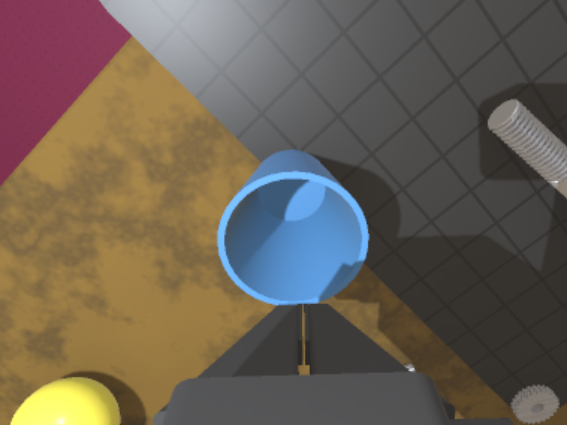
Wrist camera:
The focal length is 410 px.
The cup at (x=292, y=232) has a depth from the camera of 24.5 centimeters.
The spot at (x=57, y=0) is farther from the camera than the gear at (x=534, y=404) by 67.2 centimeters.
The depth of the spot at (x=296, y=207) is 25.3 centimeters.
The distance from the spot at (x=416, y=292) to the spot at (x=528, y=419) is 15.9 centimeters.
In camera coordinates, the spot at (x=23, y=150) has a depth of 113.0 centimeters.
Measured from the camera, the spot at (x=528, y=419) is 31.9 centimeters away.
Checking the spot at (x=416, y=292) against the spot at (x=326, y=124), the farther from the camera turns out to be the spot at (x=416, y=292).
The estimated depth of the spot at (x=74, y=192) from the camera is 25.6 centimeters.
